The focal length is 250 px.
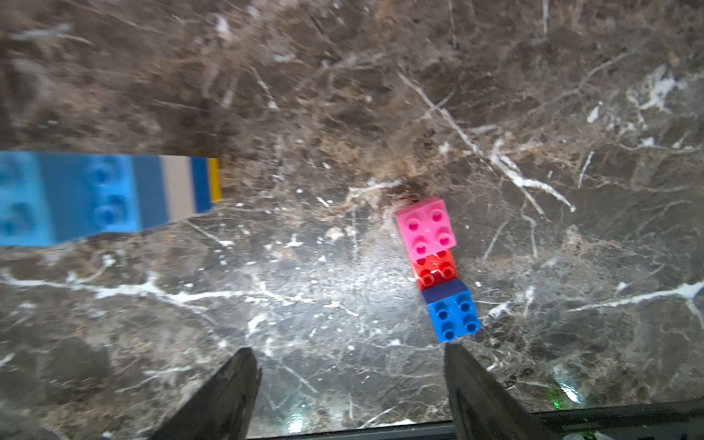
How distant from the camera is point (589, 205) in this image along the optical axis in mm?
201

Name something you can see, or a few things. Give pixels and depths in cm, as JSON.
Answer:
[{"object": "pink brick", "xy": [426, 226], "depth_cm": 16.6}, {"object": "red bar", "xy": [434, 267], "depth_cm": 19.1}, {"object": "blue brick", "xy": [453, 316], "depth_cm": 17.8}]

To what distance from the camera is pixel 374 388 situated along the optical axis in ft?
0.78

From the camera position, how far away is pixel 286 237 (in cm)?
20.9

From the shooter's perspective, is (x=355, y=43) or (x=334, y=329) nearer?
(x=355, y=43)

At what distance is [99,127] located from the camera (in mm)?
194

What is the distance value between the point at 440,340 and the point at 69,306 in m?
0.33

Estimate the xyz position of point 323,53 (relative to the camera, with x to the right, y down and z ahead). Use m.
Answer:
(-0.020, -0.114, 0.182)

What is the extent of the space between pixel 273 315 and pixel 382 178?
0.489ft

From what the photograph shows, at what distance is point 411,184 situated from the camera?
200 mm

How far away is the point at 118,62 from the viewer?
0.607ft

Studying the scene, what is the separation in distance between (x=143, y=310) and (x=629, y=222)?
426mm

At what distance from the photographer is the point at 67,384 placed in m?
0.24

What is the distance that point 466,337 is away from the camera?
0.741ft

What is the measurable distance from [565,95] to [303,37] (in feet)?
0.66

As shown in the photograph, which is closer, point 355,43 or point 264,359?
point 355,43

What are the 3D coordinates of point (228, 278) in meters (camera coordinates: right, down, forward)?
(-0.108, 0.049, 0.217)

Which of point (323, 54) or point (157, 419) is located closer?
point (323, 54)
